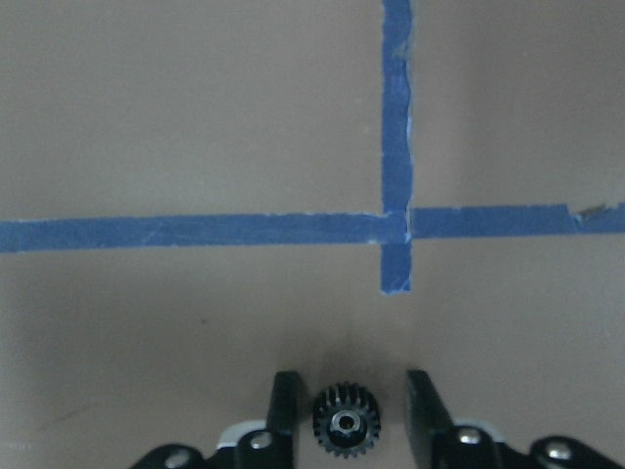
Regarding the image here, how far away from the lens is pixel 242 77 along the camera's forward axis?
0.443 ft

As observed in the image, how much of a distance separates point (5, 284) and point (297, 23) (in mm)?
124

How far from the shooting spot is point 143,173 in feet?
0.458

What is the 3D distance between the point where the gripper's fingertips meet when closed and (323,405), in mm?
16

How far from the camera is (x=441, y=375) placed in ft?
0.502

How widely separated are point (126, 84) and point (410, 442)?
145 mm

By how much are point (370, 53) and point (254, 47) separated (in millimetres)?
34

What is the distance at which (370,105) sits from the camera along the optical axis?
137 mm

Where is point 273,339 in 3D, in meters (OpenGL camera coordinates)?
(-0.014, -0.035, -0.150)

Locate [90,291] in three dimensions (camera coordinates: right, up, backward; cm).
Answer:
(-7.3, -1.9, -14.6)

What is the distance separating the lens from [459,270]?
14.6cm

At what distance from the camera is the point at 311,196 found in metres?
0.142

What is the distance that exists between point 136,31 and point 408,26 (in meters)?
0.080

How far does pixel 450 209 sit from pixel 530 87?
0.043m

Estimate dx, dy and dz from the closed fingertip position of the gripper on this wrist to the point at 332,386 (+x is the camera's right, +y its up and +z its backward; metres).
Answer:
(-0.007, 0.007, 0.008)

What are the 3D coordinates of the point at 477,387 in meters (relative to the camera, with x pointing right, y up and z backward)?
(0.055, -0.052, -0.154)

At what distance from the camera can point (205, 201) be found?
5.57 inches

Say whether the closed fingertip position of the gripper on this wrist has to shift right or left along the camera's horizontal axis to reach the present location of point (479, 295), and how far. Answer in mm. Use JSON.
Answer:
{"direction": "right", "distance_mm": 41}

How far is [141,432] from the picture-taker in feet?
0.509

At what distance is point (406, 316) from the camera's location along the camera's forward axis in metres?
0.149

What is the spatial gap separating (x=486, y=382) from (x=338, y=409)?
5.2 centimetres
